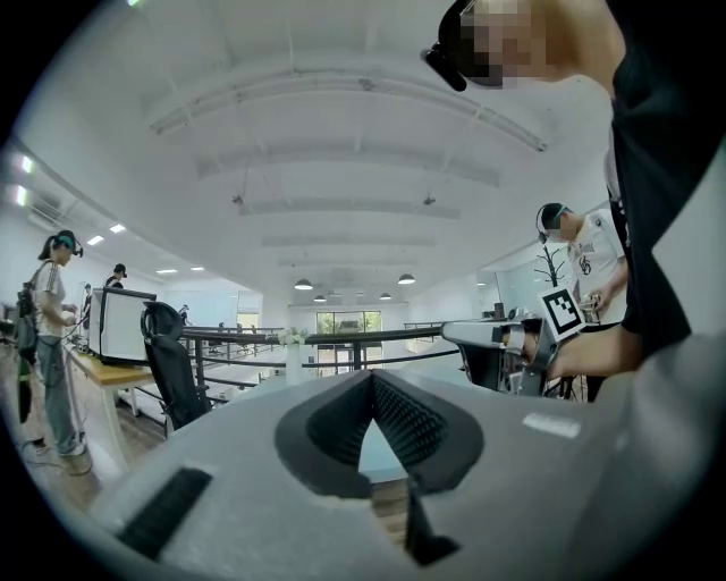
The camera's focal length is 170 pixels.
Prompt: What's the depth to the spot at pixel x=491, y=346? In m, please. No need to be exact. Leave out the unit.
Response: 0.2

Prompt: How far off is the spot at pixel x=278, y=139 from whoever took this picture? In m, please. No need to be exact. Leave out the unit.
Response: 1.9

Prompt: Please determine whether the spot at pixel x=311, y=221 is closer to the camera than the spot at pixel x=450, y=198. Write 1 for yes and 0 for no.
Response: 0

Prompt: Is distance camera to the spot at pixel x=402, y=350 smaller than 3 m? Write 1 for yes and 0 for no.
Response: 0

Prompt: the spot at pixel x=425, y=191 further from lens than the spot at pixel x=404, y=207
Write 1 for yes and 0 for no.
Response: 0

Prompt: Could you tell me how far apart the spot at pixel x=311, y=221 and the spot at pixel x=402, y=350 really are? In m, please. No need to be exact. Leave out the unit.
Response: 6.1

